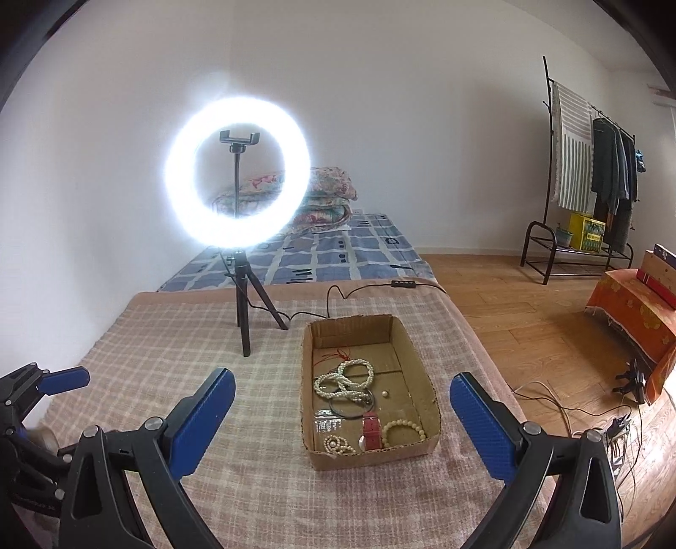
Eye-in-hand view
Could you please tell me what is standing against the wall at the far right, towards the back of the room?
It is a dark metal clothes rack with garments hanging on it.
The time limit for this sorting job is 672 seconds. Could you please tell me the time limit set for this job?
672 seconds
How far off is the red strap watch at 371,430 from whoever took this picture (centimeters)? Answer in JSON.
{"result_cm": 27.3}
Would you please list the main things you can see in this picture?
Ring light, tripod, cardboard box, jewellery, bed, blanket, folded bedding, clothes rack, cables, gripper jaws
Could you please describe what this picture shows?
A lit ring light on a tripod and an open cardboard box of jewellery sit on a checked blanket in a white-walled room, with black and blue gripper jaws in the foreground.
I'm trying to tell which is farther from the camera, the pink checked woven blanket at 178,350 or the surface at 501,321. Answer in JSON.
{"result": "surface at 501,321"}
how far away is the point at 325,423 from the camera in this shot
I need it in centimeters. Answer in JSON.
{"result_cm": 34.2}
